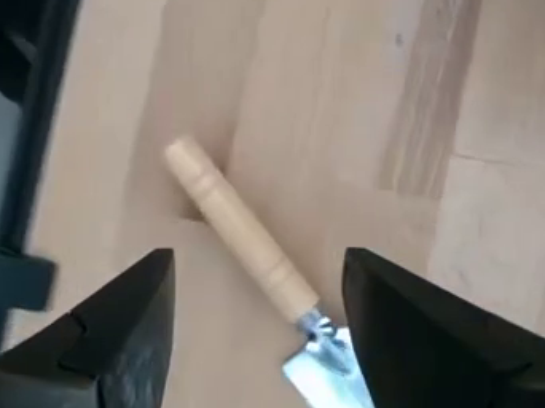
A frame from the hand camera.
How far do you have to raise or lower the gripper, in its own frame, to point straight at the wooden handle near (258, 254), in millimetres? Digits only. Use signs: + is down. 52
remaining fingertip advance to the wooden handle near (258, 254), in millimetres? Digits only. 101
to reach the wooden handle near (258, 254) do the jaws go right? Yes.
